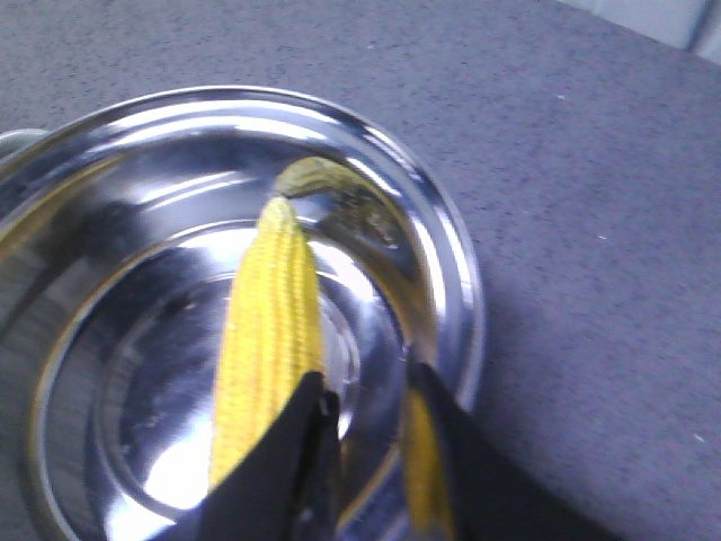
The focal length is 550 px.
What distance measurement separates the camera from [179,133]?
0.868 ft

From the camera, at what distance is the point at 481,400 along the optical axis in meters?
0.318

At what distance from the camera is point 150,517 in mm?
271

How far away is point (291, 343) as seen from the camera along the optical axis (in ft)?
0.770

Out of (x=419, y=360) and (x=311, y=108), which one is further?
(x=311, y=108)

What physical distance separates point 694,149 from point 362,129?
28.9cm

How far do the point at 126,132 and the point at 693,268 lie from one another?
1.112ft

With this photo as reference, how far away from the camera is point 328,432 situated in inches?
3.67

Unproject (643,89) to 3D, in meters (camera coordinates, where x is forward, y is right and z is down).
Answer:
(0.434, 0.222, -0.130)

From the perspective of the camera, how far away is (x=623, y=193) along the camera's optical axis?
385 mm

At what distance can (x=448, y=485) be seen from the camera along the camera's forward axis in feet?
0.238

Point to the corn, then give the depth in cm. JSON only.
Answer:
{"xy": [269, 315], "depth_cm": 24.1}

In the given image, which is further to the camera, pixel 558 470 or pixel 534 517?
pixel 558 470

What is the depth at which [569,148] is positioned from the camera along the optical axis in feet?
1.341

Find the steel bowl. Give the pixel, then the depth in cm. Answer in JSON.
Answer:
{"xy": [451, 259], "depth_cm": 20.4}

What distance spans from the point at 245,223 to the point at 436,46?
0.862ft

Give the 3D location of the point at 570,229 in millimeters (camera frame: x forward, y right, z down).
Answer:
(373, 143, -19)

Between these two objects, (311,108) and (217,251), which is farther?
(217,251)

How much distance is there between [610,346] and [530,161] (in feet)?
0.476
